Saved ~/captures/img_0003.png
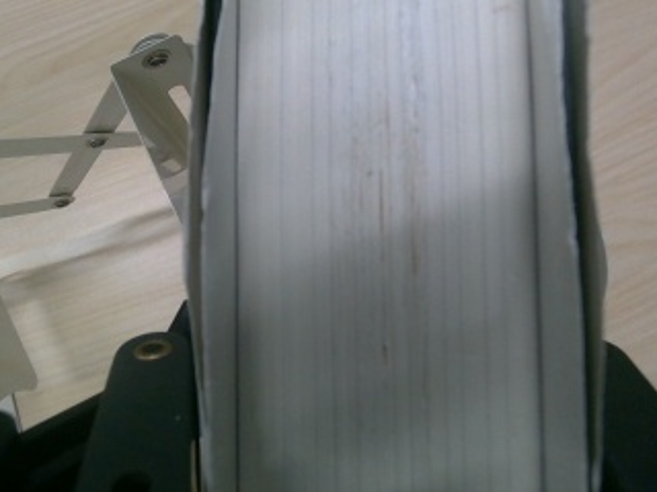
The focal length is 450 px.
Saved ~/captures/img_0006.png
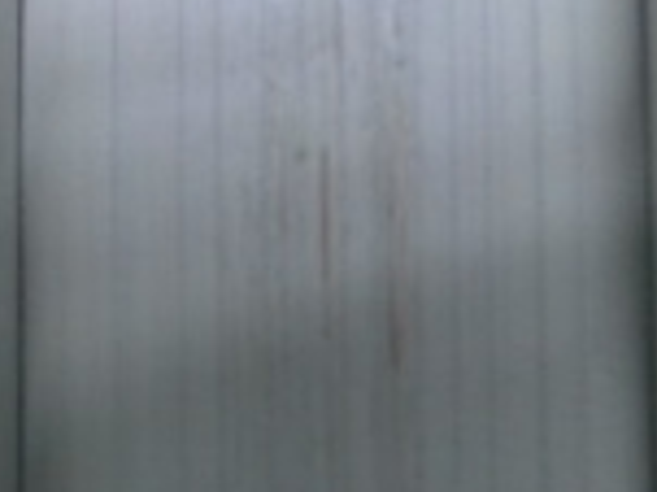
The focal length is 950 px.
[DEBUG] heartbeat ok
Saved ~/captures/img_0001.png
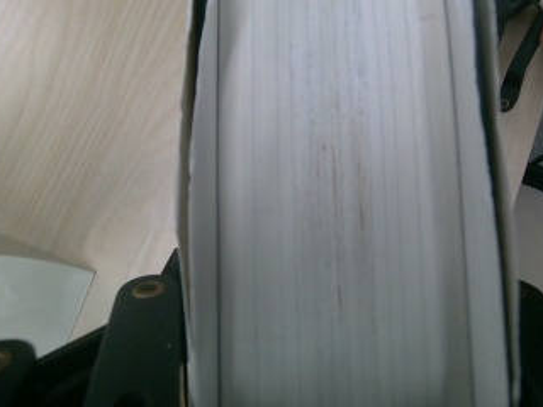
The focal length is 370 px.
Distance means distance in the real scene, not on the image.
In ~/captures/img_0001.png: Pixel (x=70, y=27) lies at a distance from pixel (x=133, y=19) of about 48 mm.
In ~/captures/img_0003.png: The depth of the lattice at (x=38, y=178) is 273 mm.
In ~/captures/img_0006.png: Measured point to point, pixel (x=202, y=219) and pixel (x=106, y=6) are 16 mm apart.
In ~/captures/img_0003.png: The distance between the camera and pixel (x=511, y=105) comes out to 62 mm.
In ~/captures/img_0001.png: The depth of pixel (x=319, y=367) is 62 mm.
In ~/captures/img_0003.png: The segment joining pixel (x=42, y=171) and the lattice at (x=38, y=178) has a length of 6 mm.
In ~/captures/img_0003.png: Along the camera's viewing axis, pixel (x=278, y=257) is 63 mm out.
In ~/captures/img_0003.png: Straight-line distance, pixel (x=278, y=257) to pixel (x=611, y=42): 358 mm.
